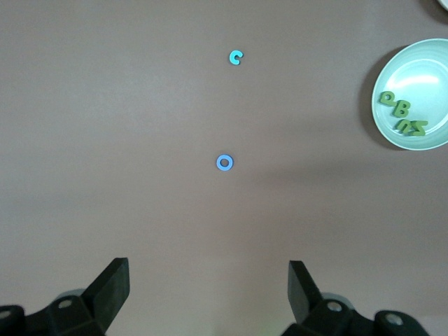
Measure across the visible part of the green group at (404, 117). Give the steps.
True size ~ 11.6 cm
Opposite edges: (381, 93), (421, 135)
Size in the image = sqrt((421 - 381)**2 + (135 - 93)**2) = 58 px
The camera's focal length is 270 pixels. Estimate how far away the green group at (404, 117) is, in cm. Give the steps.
Depth = focal length * true size / size in the image = 270 * 11.6 / 58 = 54.0 cm
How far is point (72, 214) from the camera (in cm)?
58.9
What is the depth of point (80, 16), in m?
0.50
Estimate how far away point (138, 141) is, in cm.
54.9
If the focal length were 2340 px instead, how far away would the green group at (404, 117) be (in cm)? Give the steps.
Depth = focal length * true size / size in the image = 2340 * 11.6 / 58 = 468.0 cm
